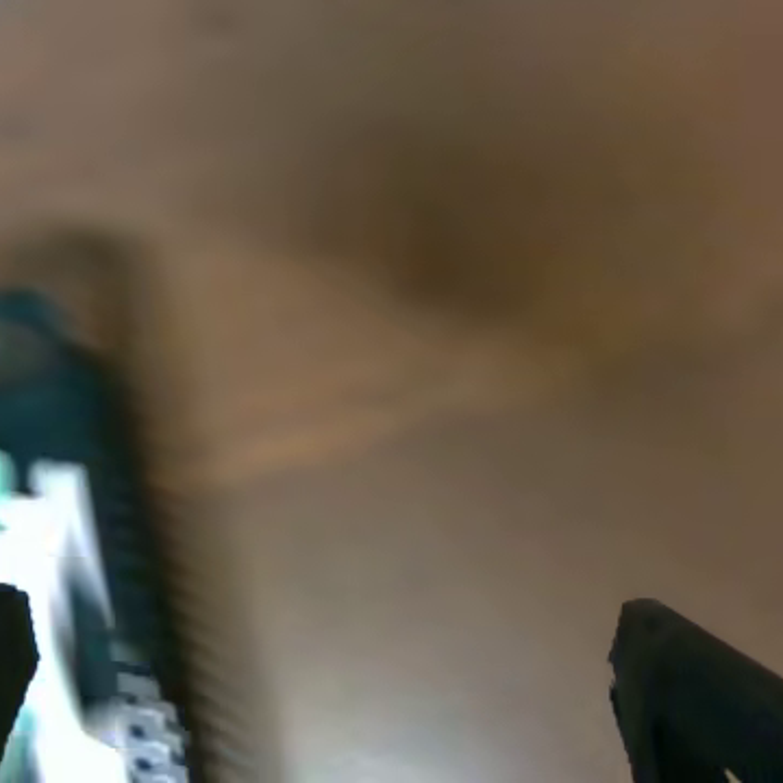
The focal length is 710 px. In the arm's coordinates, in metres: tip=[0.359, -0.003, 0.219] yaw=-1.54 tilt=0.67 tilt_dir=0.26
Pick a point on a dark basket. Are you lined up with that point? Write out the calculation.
Dark basket: pixel (120, 483)
Where the gripper would land, going straight down: (411, 577)
Offset right in the image ≈ -0.136 m
Offset up in the image ≈ 0.042 m
Image right, in the arm's axes = (cos(yaw), sin(yaw)) = (cos(-1.54), sin(-1.54)) = (0.031, -1.000)
Image up, in the arm's axes = (-sin(yaw), cos(yaw)) = (1.000, 0.031)
Move = offset right * image right + offset up * image up = -0.136 * (0.031, -1.000) + 0.042 * (1.000, 0.031) = (0.038, 0.137) m
Goal = tip + move = (0.359, -0.003) + (0.038, 0.137) = (0.397, 0.134) m
Length of the move = sqrt(0.038^2 + 0.137^2) = 0.142 m
Lined up (within 0.02 m)? 0.142 >= 0.02, so no
